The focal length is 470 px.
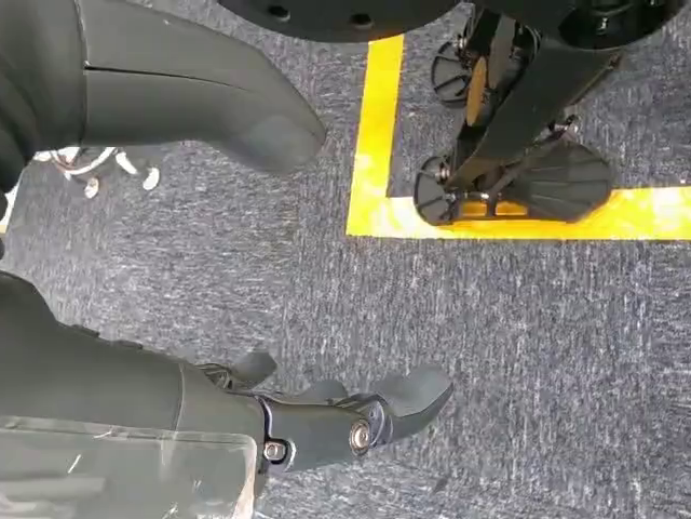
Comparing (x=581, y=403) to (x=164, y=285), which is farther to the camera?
(x=164, y=285)

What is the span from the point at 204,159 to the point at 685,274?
29.19 inches

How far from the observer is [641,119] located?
1.780ft

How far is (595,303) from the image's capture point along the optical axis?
21.13 inches

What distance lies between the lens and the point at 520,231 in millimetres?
583

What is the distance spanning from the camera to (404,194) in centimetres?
66.8

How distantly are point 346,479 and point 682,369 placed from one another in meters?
0.418

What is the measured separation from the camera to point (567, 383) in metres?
0.536

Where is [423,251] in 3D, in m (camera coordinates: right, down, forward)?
(0.104, -0.011, 0.637)

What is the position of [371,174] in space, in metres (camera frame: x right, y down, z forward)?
(0.038, -0.125, 0.696)

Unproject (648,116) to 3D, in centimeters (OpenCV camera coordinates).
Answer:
(34.2, -16.2, 54.0)

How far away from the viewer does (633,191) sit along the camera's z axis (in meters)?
0.536

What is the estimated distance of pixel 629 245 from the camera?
1.741 ft

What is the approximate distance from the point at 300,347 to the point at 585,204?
423 mm

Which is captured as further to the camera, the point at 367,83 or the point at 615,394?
the point at 367,83

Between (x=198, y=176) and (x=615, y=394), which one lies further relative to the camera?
(x=198, y=176)

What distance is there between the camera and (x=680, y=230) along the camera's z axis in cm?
51.2

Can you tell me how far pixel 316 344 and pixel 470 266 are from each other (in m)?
0.247

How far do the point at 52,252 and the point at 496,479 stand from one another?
3.267 ft

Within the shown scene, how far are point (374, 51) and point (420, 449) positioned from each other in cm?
58.5

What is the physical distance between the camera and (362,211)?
69.3 cm
